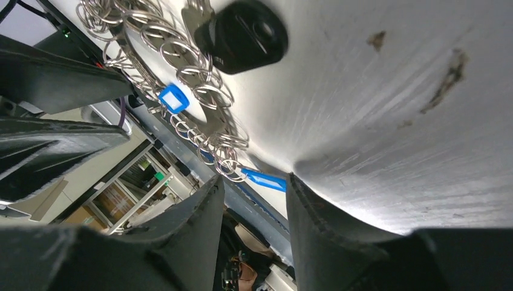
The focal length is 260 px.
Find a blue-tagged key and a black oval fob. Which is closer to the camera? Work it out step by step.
Blue-tagged key: at (172, 97), depth ≈ 18.1 cm
Black oval fob: at (242, 37), depth ≈ 8.5 cm
Depths: 8.5 < 18.1
Closer to the camera: black oval fob
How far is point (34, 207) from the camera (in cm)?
67.0
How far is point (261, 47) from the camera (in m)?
0.08
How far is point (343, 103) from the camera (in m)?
0.08
